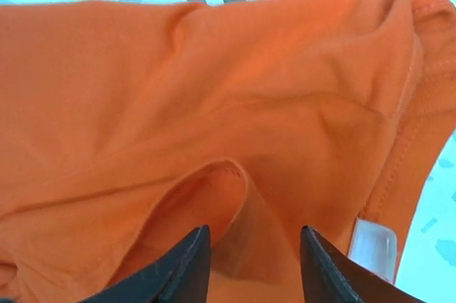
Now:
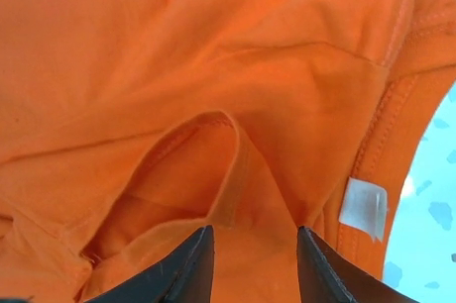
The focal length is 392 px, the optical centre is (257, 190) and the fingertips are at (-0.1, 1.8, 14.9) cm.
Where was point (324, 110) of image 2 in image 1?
[334, 158]
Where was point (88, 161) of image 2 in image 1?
[96, 211]
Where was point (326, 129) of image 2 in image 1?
[335, 176]
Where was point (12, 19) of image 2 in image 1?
[15, 70]
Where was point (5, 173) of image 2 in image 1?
[10, 225]
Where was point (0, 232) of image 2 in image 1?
[3, 280]
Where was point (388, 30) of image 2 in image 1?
[398, 85]
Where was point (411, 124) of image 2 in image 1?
[418, 165]
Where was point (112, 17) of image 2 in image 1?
[118, 67]
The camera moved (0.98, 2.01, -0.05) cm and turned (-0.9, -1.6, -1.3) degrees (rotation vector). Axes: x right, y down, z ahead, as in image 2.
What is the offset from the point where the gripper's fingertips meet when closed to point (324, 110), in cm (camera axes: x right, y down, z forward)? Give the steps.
Same point in image 1: (334, 158)
Lens distortion: small
Without the rotation = (334, 158) rotated by (0.9, 1.6, 1.3) degrees = (346, 153)
Shift in y = 153 − 110 = 43 px
Pixels from centre = 153 − 190 = -37 px
Depth = (focal length × move down − pixels from centre × move ahead) ÷ shift = (392 × 2.01 − (-37) × (-0.05)) ÷ 43 = (787.92 − 1.85) ÷ 43 = 786.07 ÷ 43 = 18.3 cm
Right of the camera = (x − centre x) × depth ÷ focal length = (324 − 257) × 18.3 ÷ 392 = 3.1 cm
Down from the camera = (y − centre y) × depth ÷ focal length = (110 − 190) × 18.3 ÷ 392 = -3.7 cm
From the fingertips = (right, down, depth) − fingertips = (3.1, -3.7, 18.3) − (-0.1, 1.8, 14.9) = (3.2, -5.5, 3.4) cm
Between the fingers? no
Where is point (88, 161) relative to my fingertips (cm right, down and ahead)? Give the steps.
Same point in image 1: (96, 211)
Lens distortion: small
Without the rotation = (96, 211) rotated by (0.9, 1.6, 1.3) degrees = (108, 201)
Shift in y = 201 − 161 = 40 px
Pixels from centre = 201 − 190 = 11 px
Depth = (focal length × move down − pixels from centre × move ahead) ÷ shift = (392 × 2.01 − 11 × (-0.05)) ÷ 40 = (787.92 − (-0.55)) ÷ 40 = 788.47 ÷ 40 = 19.7 cm
Right of the camera = (x − centre x) × depth ÷ focal length = (88 − 257) × 19.7 ÷ 392 = -8.5 cm
Down from the camera = (y − centre y) × depth ÷ focal length = (161 − 190) × 19.7 ÷ 392 = -1.5 cm
From the fingertips = (right, down, depth) − fingertips = (-8.5, -1.5, 19.7) − (-0.1, 1.8, 14.9) = (-8.4, -3.3, 4.8) cm
Between the fingers? no
